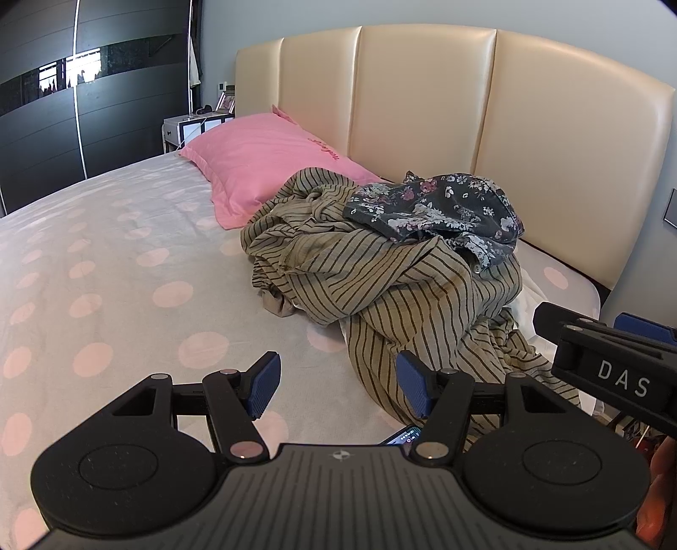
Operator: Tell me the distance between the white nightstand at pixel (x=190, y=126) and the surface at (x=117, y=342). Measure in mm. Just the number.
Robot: 1488
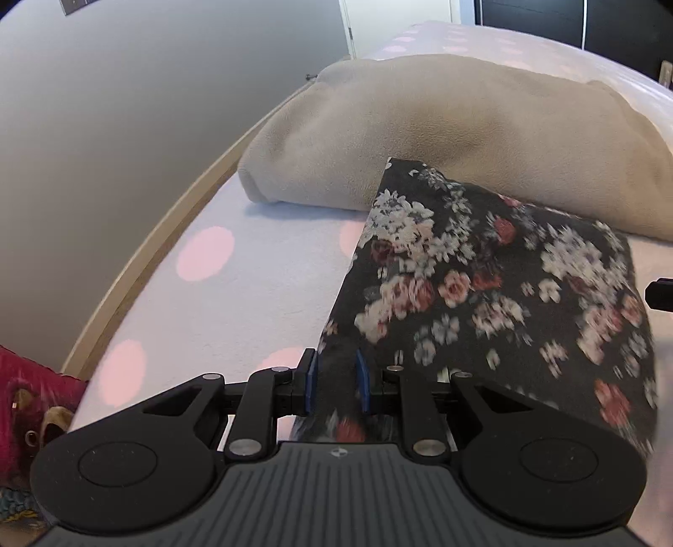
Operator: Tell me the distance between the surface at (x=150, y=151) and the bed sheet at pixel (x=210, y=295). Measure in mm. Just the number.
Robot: 1324
